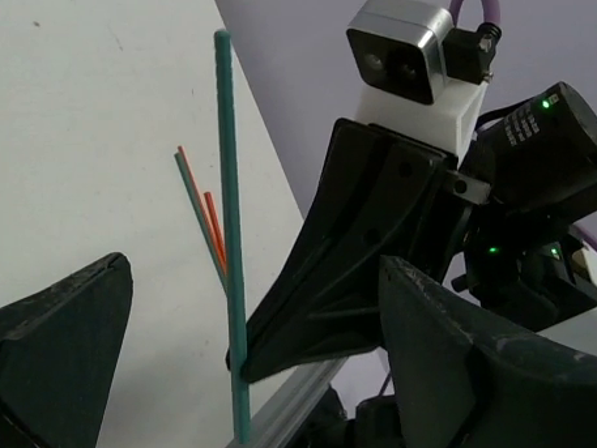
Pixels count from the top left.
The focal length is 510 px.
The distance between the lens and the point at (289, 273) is 23.0cm.
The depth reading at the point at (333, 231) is 23.5cm.
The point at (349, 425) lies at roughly 63.1cm from the camera.
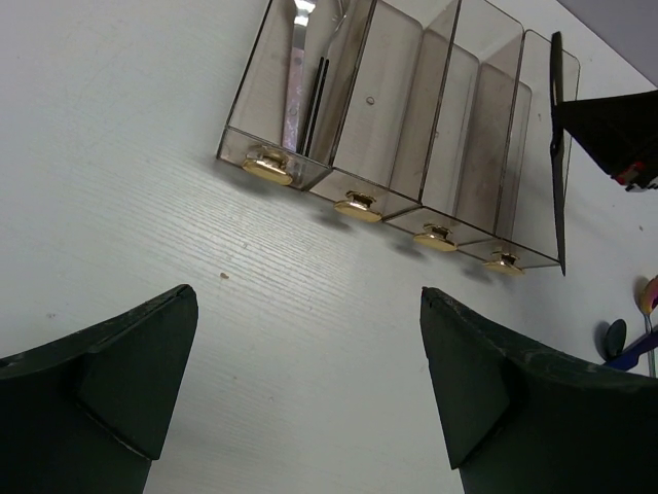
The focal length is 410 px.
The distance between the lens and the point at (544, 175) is 46.3cm.
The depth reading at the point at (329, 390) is 34.0cm.
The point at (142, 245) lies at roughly 30.2cm from the camera.
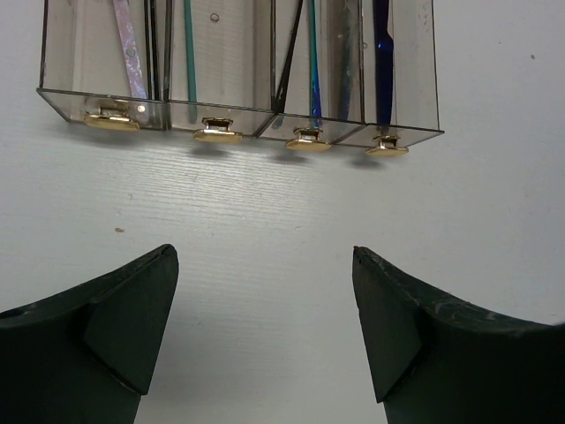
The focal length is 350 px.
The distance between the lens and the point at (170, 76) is 30.7cm.
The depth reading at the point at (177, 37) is 31.2cm.
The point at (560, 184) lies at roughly 43.7cm from the camera.
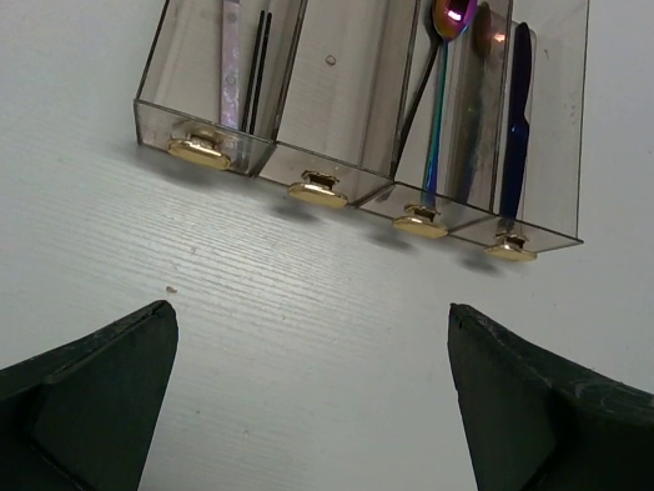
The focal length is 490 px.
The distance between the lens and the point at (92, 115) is 31.9cm.
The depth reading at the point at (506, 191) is 42.3cm.
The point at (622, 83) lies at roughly 50.1cm from the camera.
